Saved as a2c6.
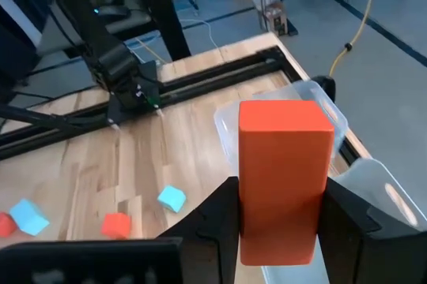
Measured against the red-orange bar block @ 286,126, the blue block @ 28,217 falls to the left in the image.
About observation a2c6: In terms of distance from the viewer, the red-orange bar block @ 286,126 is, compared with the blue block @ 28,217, closer.
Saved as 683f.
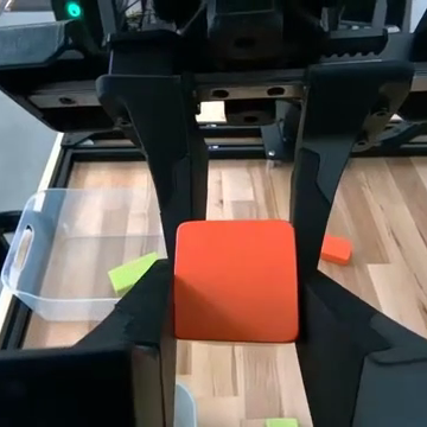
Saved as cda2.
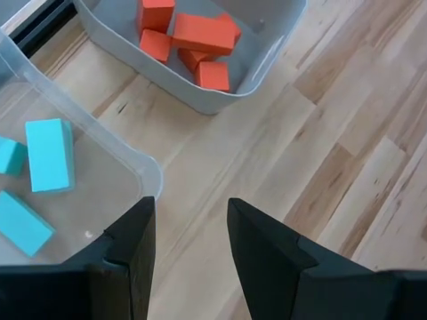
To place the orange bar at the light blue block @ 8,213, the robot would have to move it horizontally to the left in the image.
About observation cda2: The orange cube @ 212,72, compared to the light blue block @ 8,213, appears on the right side in the image.
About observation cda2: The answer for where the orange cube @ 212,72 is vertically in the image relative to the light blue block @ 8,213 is up.
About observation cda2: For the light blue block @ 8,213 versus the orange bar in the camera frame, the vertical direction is down.
